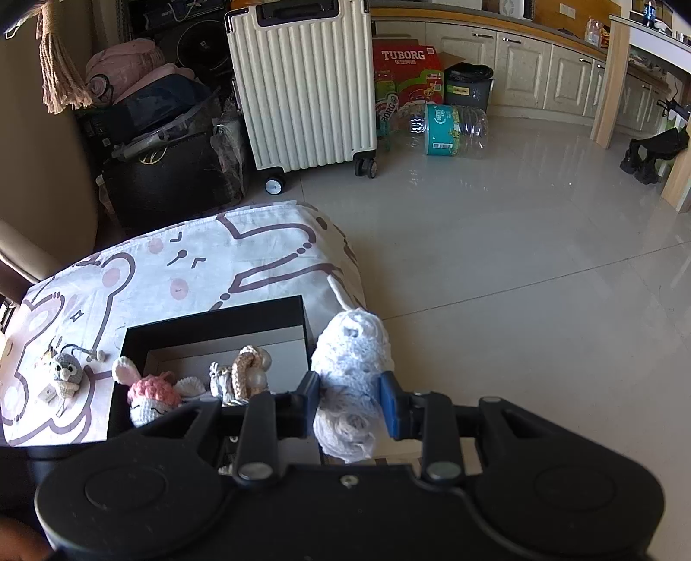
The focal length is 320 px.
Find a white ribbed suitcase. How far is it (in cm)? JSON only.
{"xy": [301, 57], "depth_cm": 59.8}
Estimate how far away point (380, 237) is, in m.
0.71
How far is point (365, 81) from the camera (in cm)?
67.3
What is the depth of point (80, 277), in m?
0.45
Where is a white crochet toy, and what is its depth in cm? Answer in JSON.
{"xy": [353, 349], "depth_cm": 14.2}
